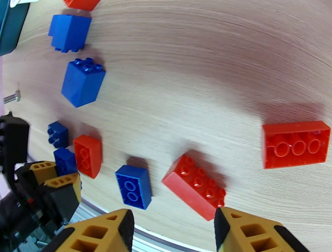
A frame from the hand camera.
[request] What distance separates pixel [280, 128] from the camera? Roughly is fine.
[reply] approx. 117 mm
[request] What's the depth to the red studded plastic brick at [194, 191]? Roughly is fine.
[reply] approx. 144 mm
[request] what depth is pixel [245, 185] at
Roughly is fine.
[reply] approx. 160 mm
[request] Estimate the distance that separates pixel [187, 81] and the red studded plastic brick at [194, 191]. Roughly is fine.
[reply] approx. 95 mm
